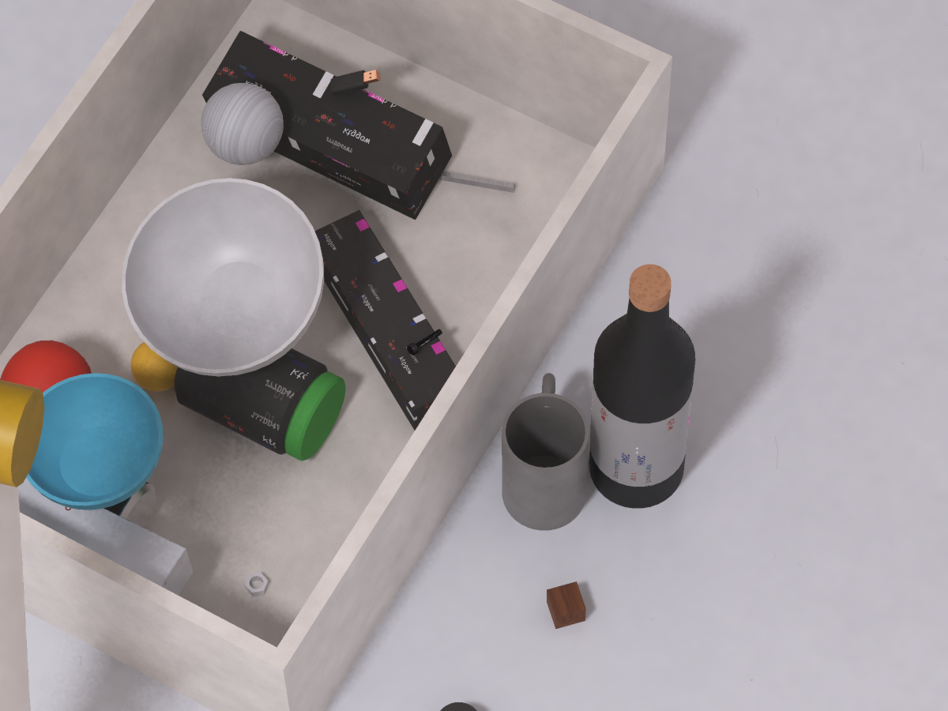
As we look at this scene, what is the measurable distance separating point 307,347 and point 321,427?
96mm

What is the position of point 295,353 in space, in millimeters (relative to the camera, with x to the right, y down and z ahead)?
(-141, -2, 2652)

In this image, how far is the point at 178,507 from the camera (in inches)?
104.86

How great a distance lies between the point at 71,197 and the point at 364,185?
0.790 ft

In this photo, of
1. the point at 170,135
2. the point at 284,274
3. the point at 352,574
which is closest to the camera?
the point at 352,574

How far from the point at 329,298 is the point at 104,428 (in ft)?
0.84

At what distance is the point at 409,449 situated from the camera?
8.201 ft

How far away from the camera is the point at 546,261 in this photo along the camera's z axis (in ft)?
8.48

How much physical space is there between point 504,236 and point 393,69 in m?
0.19

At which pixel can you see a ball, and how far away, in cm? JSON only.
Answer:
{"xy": [242, 123], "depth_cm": 269.3}

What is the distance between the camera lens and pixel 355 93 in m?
2.75

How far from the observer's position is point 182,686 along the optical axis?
2575 mm

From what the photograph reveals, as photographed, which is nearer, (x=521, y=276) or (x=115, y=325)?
(x=521, y=276)

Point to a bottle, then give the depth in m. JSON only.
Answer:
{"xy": [641, 397], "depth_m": 2.496}

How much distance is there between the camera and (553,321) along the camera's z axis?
2.70m

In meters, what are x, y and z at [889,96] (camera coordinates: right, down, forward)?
(0.352, -0.219, 2.840)

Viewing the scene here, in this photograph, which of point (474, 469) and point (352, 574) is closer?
point (352, 574)

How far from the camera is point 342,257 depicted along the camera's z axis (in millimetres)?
2725

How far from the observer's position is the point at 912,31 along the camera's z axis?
9.415 ft
